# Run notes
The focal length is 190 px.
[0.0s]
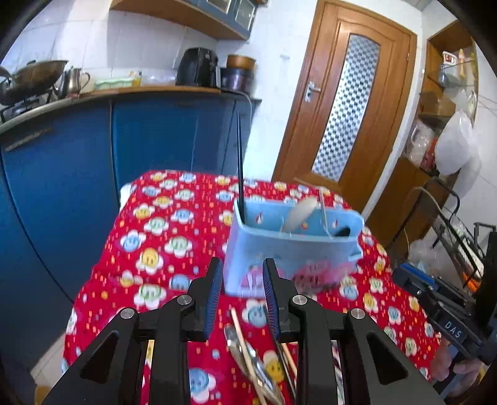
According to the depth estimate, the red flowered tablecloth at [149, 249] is 253 mm from the camera.
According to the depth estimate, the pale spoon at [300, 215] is 212 mm from the camera.
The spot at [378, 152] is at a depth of 1175 mm.
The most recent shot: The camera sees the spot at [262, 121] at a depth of 1456 mm.
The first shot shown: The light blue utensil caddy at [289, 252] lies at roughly 191 mm from the camera.
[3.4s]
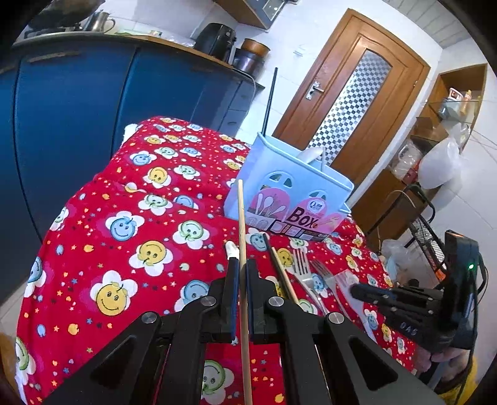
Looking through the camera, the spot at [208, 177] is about 298 mm away.
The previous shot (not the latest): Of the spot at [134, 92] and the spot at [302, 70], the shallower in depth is the spot at [134, 92].
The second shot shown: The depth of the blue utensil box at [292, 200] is 238 mm.
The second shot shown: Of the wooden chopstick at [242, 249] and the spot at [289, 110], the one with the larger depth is the spot at [289, 110].
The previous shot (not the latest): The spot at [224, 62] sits 1288 mm from the camera.
